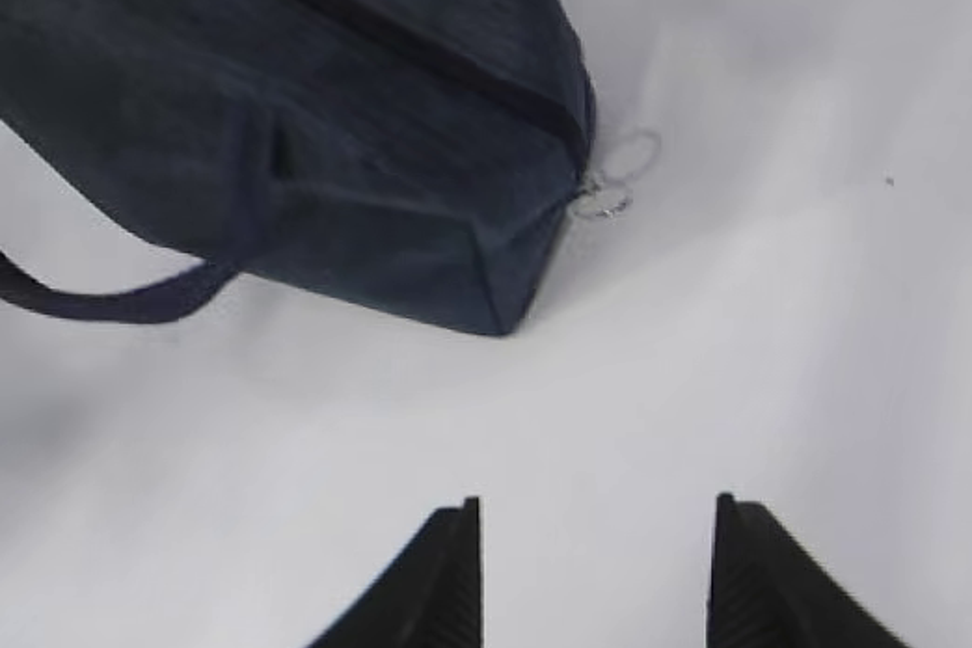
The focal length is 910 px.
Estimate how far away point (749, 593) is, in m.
0.097
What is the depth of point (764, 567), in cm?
9.8
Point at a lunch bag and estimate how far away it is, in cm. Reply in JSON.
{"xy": [334, 110], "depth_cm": 26.7}
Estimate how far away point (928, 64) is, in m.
0.457
